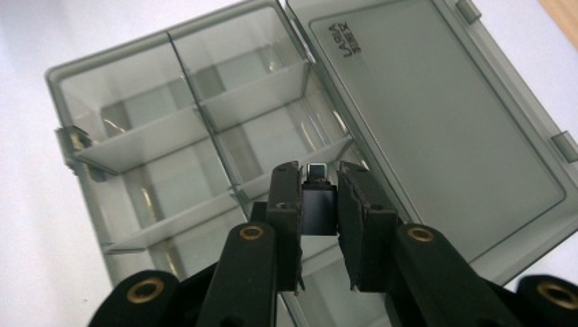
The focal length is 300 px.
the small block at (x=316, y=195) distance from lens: 9.1 centimeters.
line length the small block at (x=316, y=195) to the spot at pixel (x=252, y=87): 8.6 centimeters.
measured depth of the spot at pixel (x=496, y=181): 18.6 centimeters.
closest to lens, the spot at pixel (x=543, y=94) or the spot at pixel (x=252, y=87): The spot at pixel (x=252, y=87).
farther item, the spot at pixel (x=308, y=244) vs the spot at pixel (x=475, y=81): The spot at pixel (x=475, y=81).
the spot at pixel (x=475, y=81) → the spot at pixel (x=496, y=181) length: 7.1 centimeters.
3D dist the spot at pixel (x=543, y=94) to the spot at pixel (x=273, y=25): 19.4 centimeters.
